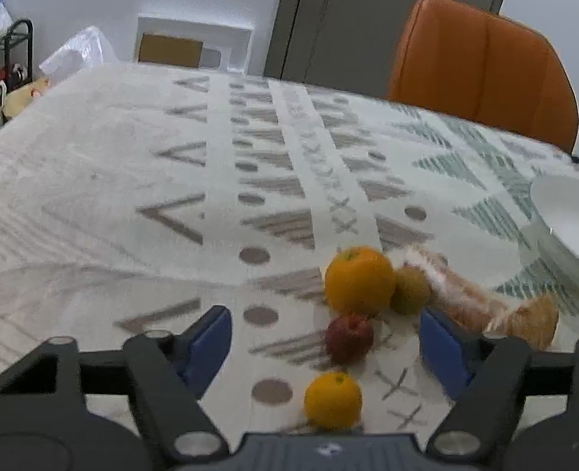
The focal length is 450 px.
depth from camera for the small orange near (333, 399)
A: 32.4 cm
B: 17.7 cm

B

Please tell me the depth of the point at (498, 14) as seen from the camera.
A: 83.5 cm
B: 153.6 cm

B

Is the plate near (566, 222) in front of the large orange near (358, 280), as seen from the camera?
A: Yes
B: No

B

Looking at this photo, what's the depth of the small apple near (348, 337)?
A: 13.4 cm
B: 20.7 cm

B

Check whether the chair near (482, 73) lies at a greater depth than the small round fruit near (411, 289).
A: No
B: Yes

B

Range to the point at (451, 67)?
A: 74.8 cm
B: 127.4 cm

A

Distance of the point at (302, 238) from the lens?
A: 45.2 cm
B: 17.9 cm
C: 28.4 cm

C

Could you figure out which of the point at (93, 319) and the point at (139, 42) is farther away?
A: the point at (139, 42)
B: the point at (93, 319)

A

